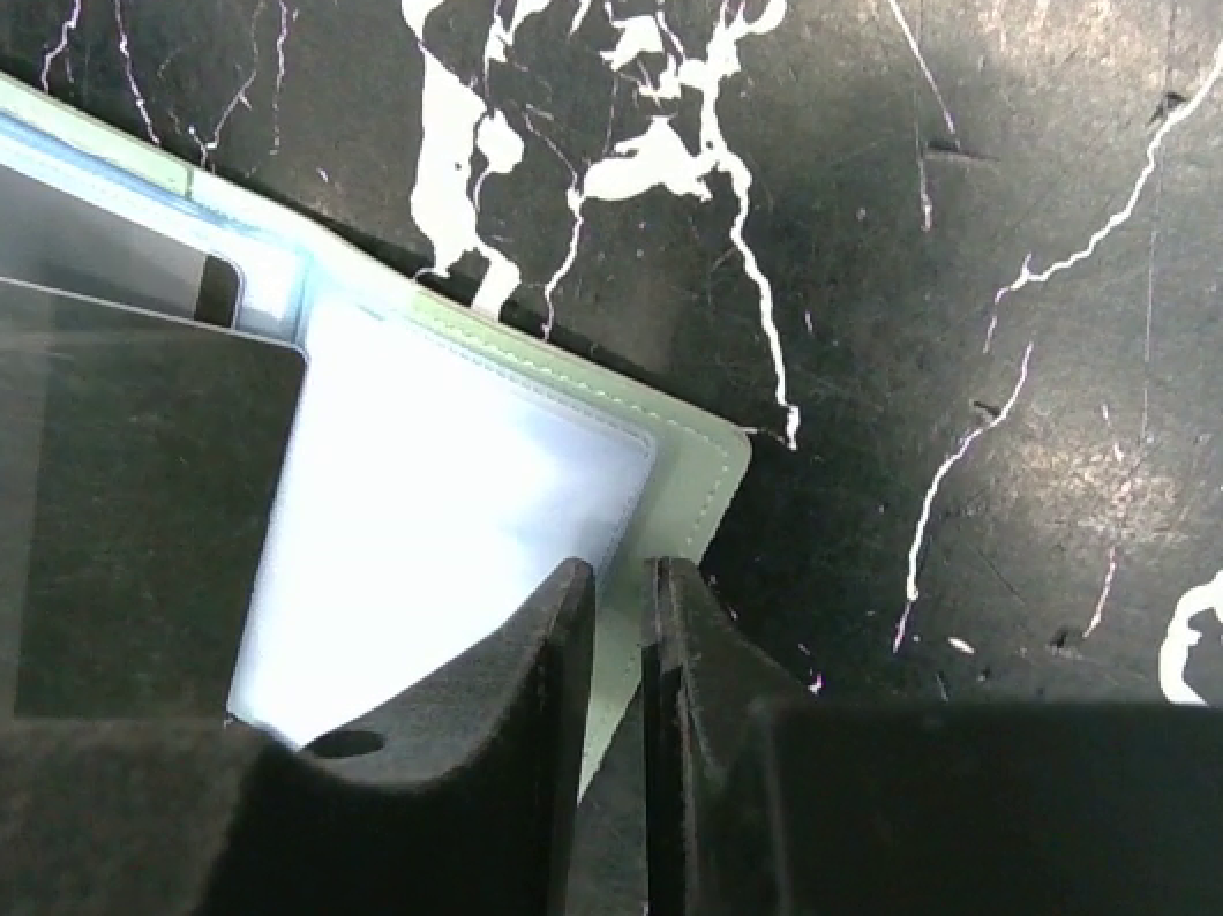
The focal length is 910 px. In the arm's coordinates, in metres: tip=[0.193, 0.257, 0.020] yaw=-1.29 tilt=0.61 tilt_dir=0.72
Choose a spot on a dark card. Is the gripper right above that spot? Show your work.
Dark card: pixel (111, 534)
Spot straight below the gripper: (623, 564)
Offset right in the picture: about -0.084 m
Offset up in the picture: about 0.004 m
Picture right, in the arm's axes = (cos(yaw), sin(yaw)) = (cos(-1.29), sin(-1.29)) = (0.277, -0.961)
Picture up, in the arm's axes = (-sin(yaw), cos(yaw)) = (0.961, 0.277)
Move = offset right * picture right + offset up * picture up = -0.084 * (0.277, -0.961) + 0.004 * (0.961, 0.277) = (-0.019, 0.082) m
Target = tip + move = (0.193, 0.257) + (-0.019, 0.082) = (0.174, 0.339) m
Distance to move = sqrt((-0.019)^2 + 0.082^2) = 0.084 m
Lined up (within 0.02 m)? 0.084 >= 0.02, so no
